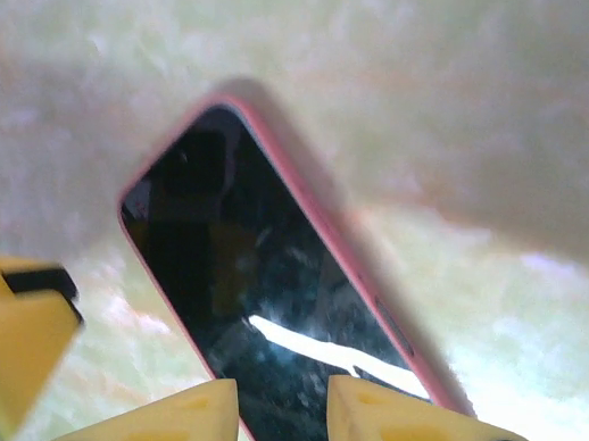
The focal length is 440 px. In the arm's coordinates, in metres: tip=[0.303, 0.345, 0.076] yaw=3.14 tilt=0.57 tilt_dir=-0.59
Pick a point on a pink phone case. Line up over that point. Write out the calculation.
Pink phone case: pixel (445, 393)
Where the gripper would land: (363, 318)
Gap right in the image ~ 0.024 m
Gap up in the image ~ -0.026 m
Image right, in the arm's axes = (cos(yaw), sin(yaw)) = (cos(3.14), sin(3.14)) = (-1.000, 0.002)
Image up, in the arm's axes = (-sin(yaw), cos(yaw)) = (-0.002, -1.000)
Move = gap right * image right + gap up * image up = 0.024 * (-1.000, 0.002) + (-0.026) * (-0.002, -1.000) = (-0.024, 0.026) m
Goal = tip + move = (0.303, 0.345) + (-0.024, 0.026) = (0.279, 0.371) m
Distance to move = sqrt((-0.024)**2 + 0.026**2) = 0.035 m
Lined up to begin with (within 0.02 m)? 0.035 >= 0.02, so no
